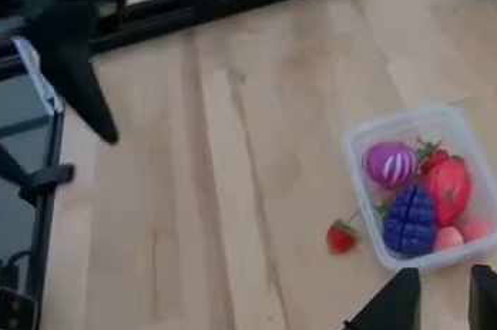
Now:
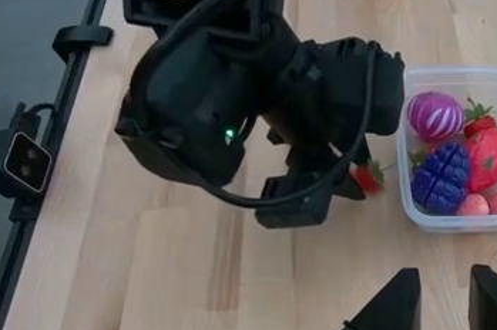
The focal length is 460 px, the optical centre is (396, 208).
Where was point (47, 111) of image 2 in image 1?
[25, 258]
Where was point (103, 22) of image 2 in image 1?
[62, 159]
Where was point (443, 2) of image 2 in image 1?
[373, 56]
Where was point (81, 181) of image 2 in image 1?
[70, 317]
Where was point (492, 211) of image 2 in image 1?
[466, 238]
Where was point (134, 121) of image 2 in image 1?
moved
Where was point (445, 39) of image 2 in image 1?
[383, 89]
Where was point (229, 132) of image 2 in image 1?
moved
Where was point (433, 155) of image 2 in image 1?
[395, 203]
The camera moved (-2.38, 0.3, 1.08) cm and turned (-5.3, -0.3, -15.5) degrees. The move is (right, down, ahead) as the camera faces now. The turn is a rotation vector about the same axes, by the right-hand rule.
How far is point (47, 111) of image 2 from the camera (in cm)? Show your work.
Match in image 1: (25, 258)
Lens distortion: too large to triangulate
Depth ~ 47.1 cm
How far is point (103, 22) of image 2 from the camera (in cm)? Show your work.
Match in image 1: (62, 159)
Lens distortion: too large to triangulate
Depth ~ 53.6 cm
